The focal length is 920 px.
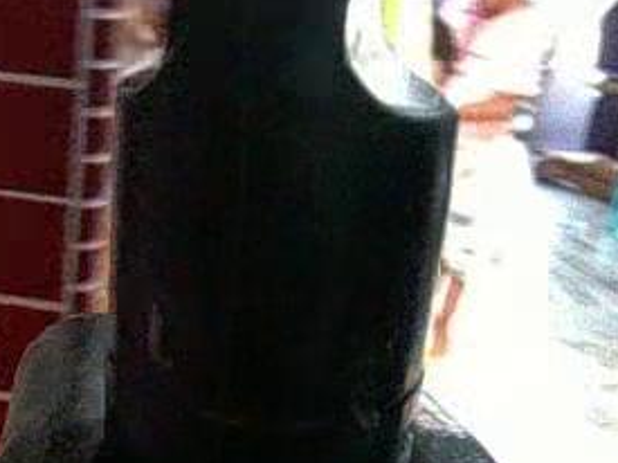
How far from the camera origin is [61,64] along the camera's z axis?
0.374 m

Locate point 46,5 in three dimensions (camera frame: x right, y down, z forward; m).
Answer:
(-0.105, -0.090, 0.367)

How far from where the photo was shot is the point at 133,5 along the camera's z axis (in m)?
0.387

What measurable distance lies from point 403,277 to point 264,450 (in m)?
0.014

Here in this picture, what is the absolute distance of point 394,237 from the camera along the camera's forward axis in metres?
0.058

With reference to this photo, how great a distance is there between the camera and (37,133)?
38.3 centimetres

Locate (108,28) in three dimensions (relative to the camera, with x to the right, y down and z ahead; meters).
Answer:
(-0.081, -0.082, 0.375)

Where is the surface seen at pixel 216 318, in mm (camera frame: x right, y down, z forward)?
(-6, 5, 57)

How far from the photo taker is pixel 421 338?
63 millimetres

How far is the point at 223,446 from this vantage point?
59 mm

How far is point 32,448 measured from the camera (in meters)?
0.065

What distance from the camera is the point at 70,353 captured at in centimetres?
7.9

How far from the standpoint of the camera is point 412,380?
63 millimetres
